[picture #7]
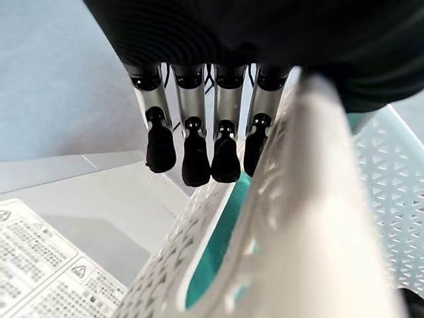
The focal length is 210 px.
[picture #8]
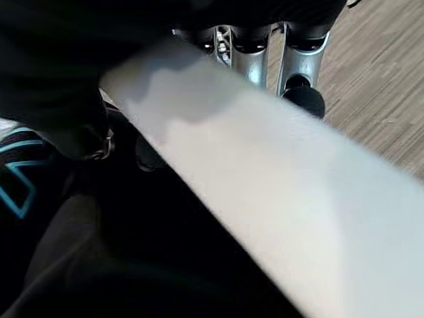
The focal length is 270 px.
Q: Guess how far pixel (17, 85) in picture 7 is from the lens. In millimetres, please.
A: about 487 millimeters
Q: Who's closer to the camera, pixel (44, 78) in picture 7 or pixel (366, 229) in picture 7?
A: pixel (366, 229) in picture 7
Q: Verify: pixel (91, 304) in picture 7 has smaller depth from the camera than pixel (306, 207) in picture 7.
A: no
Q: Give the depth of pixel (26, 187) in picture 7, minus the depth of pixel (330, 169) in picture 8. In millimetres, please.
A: 131 millimeters
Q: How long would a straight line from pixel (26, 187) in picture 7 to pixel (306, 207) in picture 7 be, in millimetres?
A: about 242 millimeters
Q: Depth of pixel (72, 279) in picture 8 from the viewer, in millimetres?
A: about 103 millimeters
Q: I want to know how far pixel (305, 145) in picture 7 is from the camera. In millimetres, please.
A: about 64 millimeters
